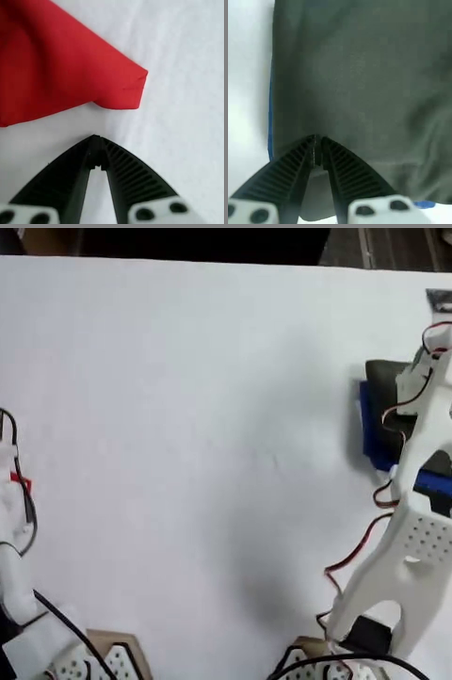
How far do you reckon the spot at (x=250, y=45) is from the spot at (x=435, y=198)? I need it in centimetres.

Roughly 20.3 cm.

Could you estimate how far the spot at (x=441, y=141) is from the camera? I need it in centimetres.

Roughly 17.8 cm.

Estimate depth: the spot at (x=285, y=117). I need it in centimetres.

Roughly 15.2 cm.

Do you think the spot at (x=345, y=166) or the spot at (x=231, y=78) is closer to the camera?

The spot at (x=345, y=166).

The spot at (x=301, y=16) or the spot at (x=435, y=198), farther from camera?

The spot at (x=435, y=198).

